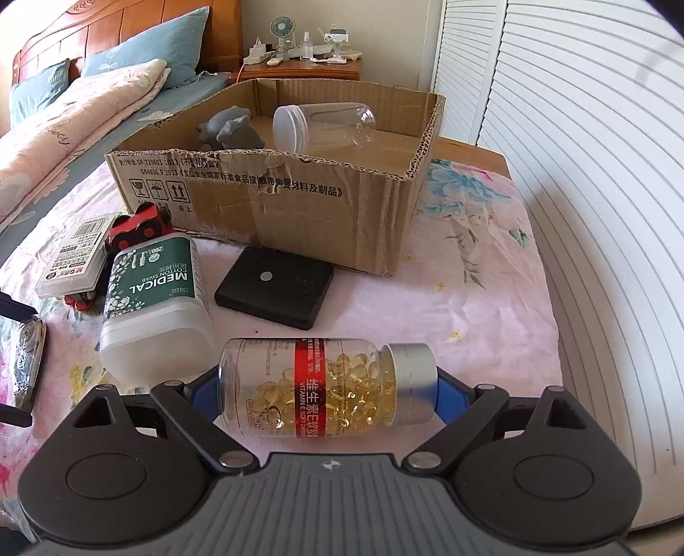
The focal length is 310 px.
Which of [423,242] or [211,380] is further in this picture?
[423,242]

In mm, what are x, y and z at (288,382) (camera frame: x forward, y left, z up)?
(126, 17, -37)

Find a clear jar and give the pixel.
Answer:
(324, 128)

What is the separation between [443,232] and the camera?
0.804 feet

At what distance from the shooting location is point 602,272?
264mm

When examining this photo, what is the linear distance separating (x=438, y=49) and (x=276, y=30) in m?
0.680

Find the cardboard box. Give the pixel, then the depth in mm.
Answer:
[273,200], 187 mm

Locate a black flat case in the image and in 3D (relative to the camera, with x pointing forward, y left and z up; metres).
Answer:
(275, 291), at (0.197, 0.035, 0.001)

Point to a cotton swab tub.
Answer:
[154, 299]

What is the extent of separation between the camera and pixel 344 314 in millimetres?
195

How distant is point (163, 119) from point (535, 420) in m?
0.349

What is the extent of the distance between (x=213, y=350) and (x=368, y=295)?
10.1 cm

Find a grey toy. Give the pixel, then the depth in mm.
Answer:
[231, 128], 248 mm

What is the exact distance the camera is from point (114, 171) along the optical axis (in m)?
0.212

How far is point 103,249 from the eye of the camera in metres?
0.183

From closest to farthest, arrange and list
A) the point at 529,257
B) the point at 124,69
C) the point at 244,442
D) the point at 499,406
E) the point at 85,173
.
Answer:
the point at 499,406
the point at 244,442
the point at 529,257
the point at 85,173
the point at 124,69

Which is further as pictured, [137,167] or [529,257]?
[529,257]

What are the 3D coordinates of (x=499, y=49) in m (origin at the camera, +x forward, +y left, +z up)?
(0.459, -0.360, 0.519)

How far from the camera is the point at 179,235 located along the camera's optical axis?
0.186 metres

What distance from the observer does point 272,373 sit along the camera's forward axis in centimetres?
12.7

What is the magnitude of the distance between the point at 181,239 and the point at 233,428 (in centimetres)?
12.0

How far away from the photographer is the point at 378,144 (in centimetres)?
32.7
